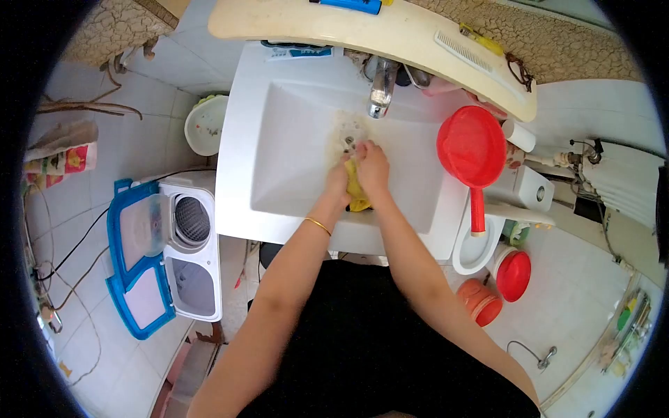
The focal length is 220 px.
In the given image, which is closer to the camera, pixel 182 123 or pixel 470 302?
pixel 182 123

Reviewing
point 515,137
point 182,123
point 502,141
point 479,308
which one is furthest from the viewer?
point 479,308

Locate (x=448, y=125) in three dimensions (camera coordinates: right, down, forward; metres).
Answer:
(0.198, -0.172, 0.350)

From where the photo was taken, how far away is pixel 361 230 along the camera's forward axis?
0.53 meters

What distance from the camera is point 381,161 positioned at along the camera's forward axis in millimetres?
418

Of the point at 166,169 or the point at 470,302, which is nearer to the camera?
the point at 166,169

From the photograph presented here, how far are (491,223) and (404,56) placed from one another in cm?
117.2

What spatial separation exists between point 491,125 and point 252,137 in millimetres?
493

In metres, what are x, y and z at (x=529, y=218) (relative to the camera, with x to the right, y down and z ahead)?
(1.167, 0.024, 0.982)

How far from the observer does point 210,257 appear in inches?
24.22

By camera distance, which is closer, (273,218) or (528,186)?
(273,218)

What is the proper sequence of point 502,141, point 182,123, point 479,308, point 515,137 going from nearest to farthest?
1. point 502,141
2. point 515,137
3. point 182,123
4. point 479,308

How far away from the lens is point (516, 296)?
46.01 inches

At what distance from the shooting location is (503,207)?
0.94 m

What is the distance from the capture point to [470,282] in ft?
5.03

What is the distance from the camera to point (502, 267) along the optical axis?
121.8cm

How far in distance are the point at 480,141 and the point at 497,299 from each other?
1490 millimetres

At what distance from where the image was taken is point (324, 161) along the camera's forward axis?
563 millimetres

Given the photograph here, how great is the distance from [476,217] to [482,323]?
1490 millimetres

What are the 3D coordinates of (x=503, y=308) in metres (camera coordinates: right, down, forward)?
(1.250, 0.739, 1.230)

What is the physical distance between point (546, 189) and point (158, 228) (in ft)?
4.96

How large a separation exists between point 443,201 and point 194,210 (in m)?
0.93

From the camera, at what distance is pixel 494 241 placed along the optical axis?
1051mm
